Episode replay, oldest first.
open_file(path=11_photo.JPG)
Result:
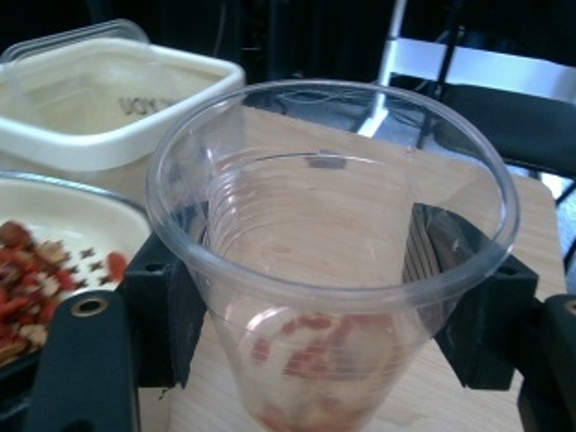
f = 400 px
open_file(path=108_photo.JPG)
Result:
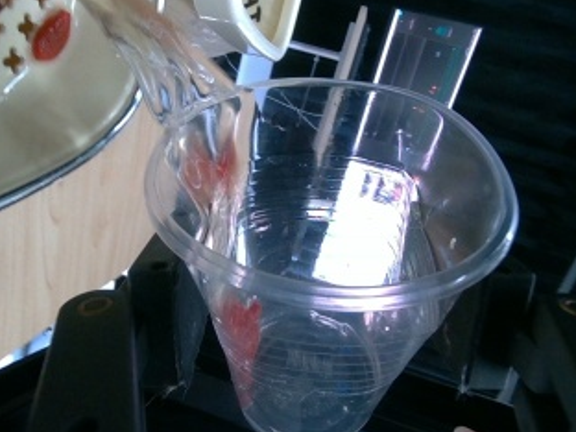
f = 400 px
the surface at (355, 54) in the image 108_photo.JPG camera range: 1.512 meters
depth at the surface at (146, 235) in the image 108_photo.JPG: 0.512 meters
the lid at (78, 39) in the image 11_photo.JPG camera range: 0.324 meters
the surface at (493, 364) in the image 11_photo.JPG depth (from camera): 0.079 meters
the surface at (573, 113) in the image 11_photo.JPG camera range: 1.053 meters
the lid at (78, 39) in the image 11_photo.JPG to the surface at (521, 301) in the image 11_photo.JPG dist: 0.369 meters
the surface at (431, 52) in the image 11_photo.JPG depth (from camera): 1.695 meters
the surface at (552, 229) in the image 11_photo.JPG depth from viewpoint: 0.405 meters
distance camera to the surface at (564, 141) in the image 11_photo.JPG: 0.932 meters
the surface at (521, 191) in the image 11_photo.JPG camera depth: 0.456 meters
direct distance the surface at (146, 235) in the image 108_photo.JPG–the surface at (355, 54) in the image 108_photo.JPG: 1.259 meters
